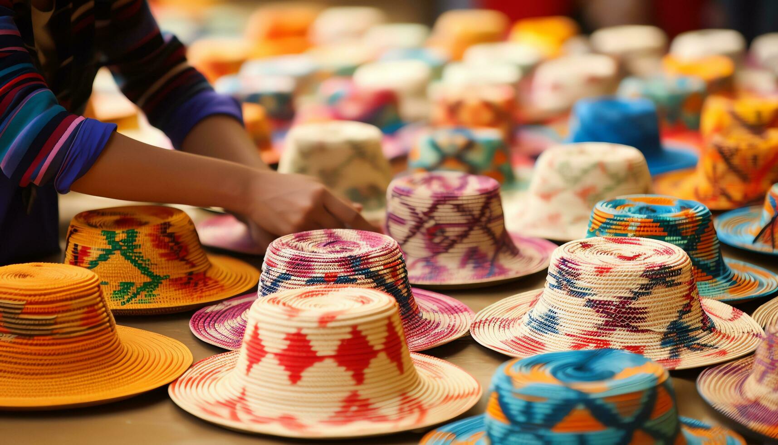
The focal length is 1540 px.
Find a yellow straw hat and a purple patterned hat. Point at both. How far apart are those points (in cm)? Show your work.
Yellow straw hat: at (152, 260), depth ≈ 194.1 cm
Purple patterned hat: at (341, 269), depth ≈ 177.2 cm
Difference across the image ≈ 24.4 cm
Depth difference = 194.1 − 177.2 = 16.9 cm
Total distance = √(difference across the image² + depth difference²) = √(24.4² + 16.9²) = 29.7 cm
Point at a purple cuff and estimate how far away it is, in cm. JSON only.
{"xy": [199, 113], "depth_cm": 224.9}
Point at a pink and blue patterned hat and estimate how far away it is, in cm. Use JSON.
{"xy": [619, 307], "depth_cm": 170.7}
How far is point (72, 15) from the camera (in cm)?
205.0
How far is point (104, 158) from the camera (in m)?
1.862
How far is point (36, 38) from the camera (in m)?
1.996
